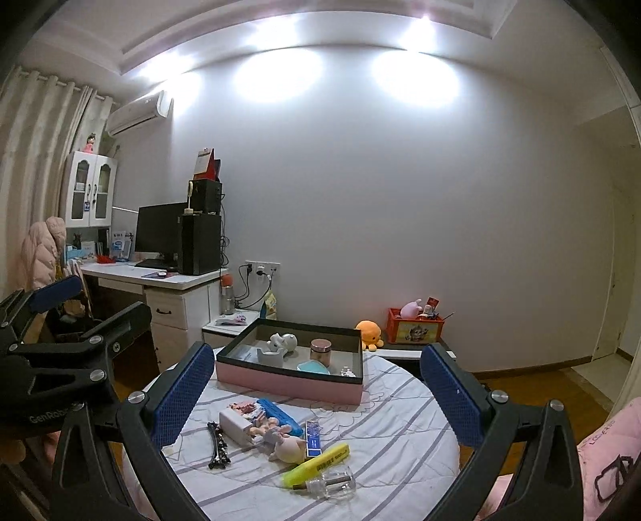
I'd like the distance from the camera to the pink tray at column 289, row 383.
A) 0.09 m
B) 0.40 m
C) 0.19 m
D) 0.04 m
B
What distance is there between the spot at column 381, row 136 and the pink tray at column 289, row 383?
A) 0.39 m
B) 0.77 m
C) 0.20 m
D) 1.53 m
D
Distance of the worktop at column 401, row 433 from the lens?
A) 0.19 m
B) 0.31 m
B
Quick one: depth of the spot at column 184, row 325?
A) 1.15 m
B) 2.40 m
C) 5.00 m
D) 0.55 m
A
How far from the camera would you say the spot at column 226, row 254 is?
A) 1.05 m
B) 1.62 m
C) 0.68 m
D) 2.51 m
B
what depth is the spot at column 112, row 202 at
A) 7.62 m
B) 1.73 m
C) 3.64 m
B
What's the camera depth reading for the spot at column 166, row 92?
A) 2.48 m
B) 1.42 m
B
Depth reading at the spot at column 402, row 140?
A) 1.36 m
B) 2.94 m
A
